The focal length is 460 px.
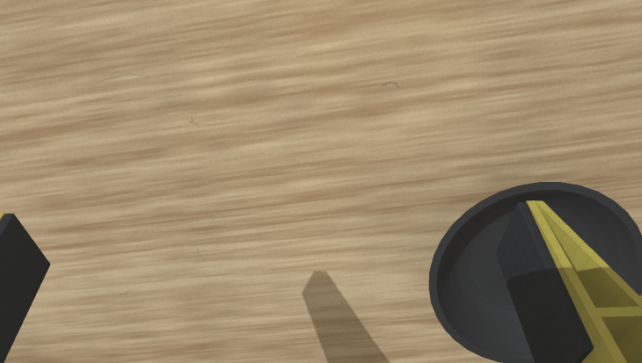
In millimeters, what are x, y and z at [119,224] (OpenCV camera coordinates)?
(-87, 19, 198)

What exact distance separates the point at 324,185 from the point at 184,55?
0.073 meters

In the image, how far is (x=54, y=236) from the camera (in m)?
0.202

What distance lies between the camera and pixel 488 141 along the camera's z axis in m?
0.175

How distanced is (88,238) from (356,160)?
12.2 centimetres

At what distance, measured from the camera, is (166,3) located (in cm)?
16.5

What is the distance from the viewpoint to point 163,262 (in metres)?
0.203

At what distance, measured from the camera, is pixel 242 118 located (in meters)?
0.178

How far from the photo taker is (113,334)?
219mm

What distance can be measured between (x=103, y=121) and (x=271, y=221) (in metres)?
0.078

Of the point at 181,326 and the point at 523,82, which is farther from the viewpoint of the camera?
the point at 181,326

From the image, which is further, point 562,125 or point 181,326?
point 181,326

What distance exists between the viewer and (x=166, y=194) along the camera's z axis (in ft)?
0.628

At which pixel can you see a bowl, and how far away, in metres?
[480, 281], 0.191 metres

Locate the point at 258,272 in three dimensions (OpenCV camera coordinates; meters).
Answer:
(-0.028, 0.040, 0.201)

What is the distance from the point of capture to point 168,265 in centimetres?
20.4

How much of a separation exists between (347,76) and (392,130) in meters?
0.027
